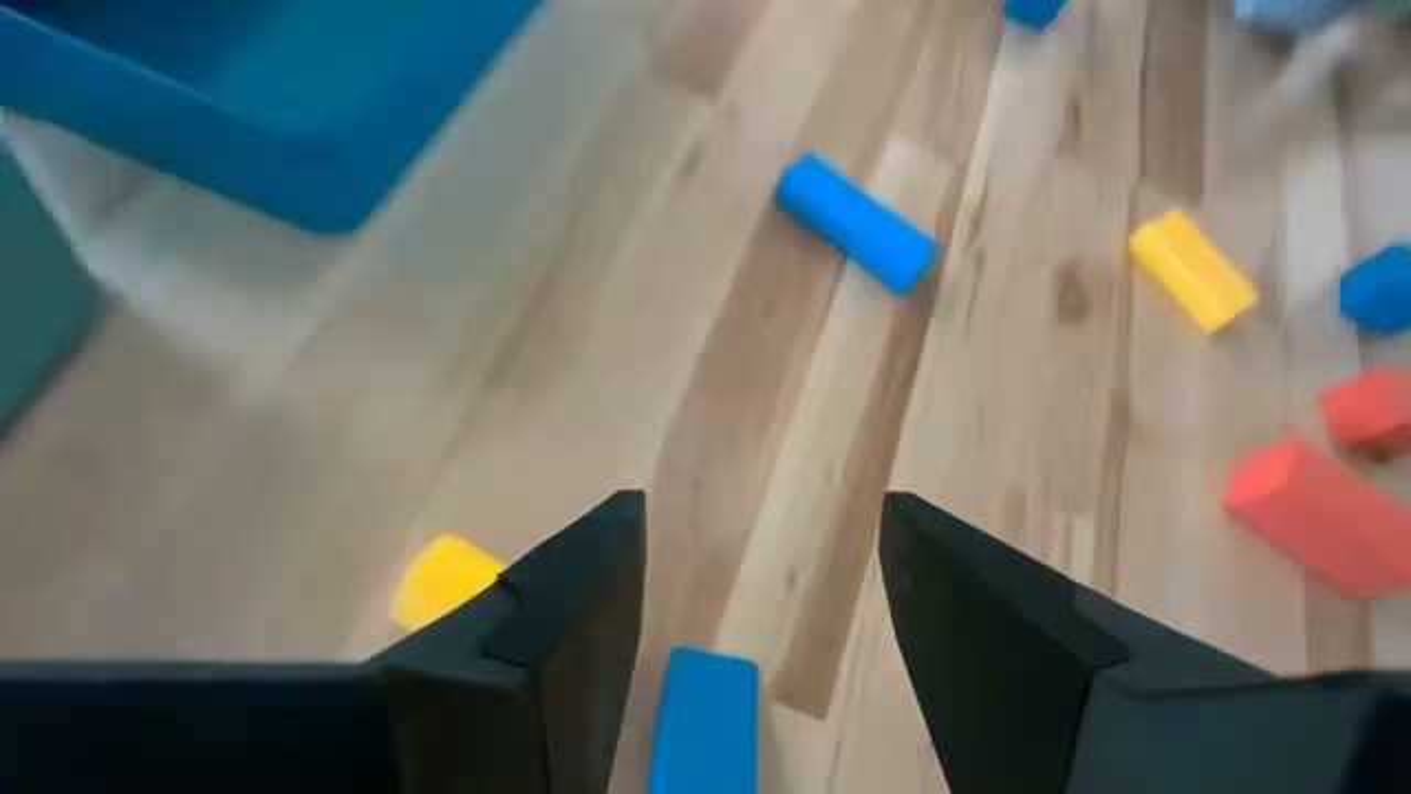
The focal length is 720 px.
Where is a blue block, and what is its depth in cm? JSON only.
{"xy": [699, 717], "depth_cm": 21.8}
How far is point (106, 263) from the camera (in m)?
0.26
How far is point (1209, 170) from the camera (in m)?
0.40
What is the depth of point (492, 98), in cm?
32.3
